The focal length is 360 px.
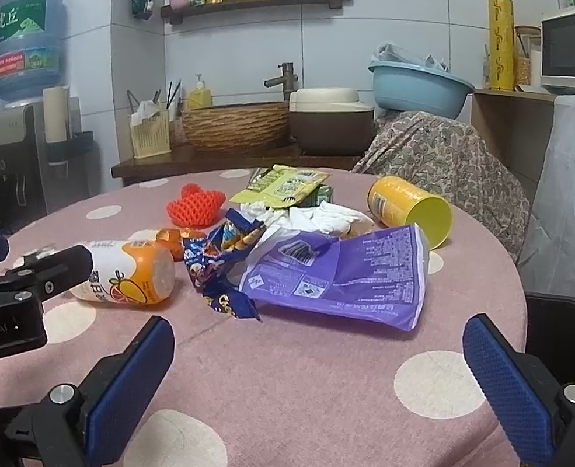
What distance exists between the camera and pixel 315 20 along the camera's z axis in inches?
47.66

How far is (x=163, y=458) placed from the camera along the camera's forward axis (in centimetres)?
17.4

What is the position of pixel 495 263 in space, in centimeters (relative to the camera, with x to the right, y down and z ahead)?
(23.7, 3.7, 36.1)

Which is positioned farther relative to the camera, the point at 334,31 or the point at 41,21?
the point at 334,31

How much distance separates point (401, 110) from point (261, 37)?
0.66 metres

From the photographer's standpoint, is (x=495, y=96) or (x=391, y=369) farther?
(x=495, y=96)

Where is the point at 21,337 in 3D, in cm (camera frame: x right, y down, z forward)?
(-9.5, 3.8, 9.8)

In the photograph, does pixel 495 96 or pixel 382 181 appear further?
pixel 495 96

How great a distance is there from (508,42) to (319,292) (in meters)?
1.21

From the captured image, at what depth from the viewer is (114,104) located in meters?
1.04

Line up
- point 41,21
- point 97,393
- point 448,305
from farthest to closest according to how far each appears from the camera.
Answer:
point 41,21, point 448,305, point 97,393

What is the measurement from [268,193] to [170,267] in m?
0.18

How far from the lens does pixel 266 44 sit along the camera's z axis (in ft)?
4.16

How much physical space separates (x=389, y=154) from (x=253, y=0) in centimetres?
79.8

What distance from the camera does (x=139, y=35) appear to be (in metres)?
1.11

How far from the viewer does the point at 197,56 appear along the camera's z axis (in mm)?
1315

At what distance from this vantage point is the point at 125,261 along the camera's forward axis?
29.9cm

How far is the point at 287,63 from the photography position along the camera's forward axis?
3.973ft

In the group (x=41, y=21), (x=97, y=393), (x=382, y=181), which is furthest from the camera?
(x=41, y=21)

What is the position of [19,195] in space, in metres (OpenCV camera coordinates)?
(-0.868, -0.108, 0.915)

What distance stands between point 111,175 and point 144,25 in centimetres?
58.9

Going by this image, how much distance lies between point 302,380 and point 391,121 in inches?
38.51

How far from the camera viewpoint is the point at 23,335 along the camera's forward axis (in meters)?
0.10
